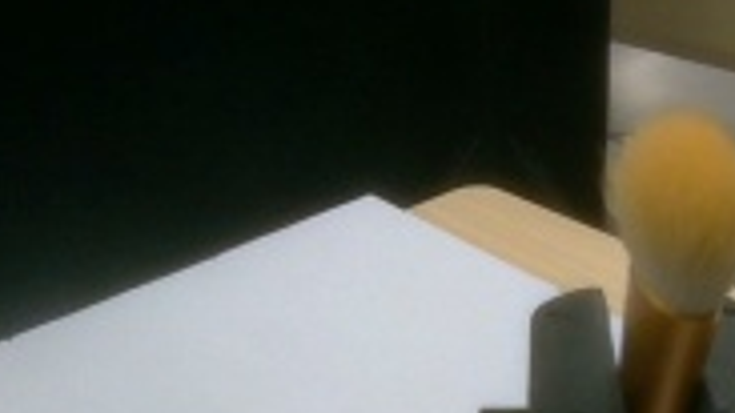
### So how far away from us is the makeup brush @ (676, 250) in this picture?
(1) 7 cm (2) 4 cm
(1)

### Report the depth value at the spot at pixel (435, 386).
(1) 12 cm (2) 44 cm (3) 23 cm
(2)

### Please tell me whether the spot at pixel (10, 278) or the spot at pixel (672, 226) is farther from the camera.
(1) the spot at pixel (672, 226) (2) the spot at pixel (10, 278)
(2)

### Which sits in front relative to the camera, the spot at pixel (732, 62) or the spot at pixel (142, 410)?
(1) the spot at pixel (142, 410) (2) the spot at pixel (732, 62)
(1)

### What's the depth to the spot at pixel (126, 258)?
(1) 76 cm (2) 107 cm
(2)

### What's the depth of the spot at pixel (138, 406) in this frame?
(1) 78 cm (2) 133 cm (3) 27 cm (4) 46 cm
(4)

